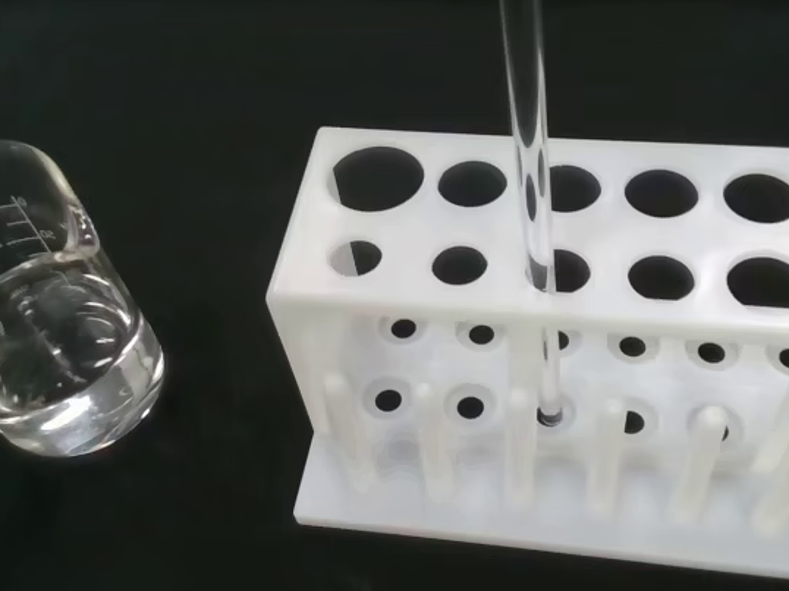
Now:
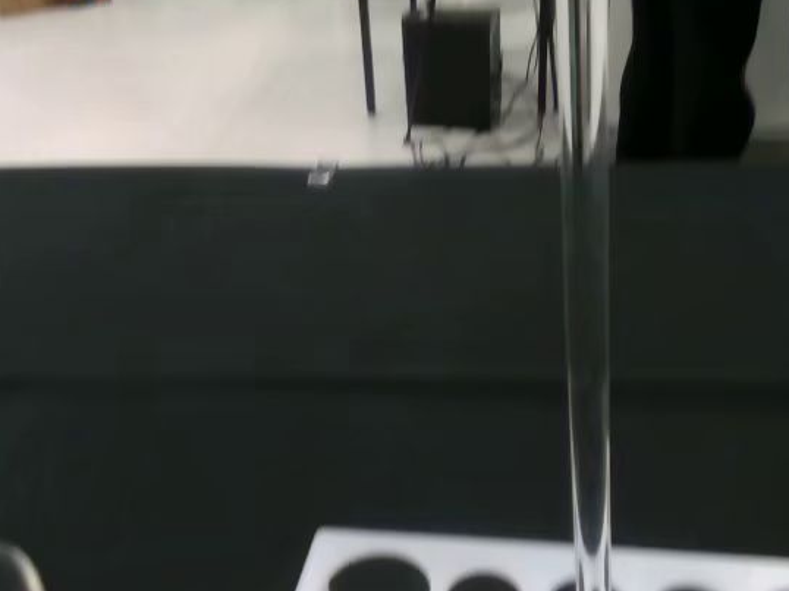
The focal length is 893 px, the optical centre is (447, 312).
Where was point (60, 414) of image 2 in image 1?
[52, 19]
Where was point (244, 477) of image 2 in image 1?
[243, 82]
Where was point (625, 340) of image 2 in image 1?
out of view
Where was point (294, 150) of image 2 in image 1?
out of view
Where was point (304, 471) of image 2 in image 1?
[302, 76]
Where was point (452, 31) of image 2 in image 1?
out of view
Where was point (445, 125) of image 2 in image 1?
out of view
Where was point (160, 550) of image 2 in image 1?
[173, 152]
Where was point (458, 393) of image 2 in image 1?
out of view
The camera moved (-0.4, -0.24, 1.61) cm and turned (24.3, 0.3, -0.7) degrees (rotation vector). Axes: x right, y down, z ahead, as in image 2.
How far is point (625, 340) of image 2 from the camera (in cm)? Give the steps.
Same point in image 1: out of view, so can't triangulate
Depth: about 52.5 cm
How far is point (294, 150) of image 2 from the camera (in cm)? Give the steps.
Same point in image 1: out of view, so can't triangulate
Depth: about 293.4 cm
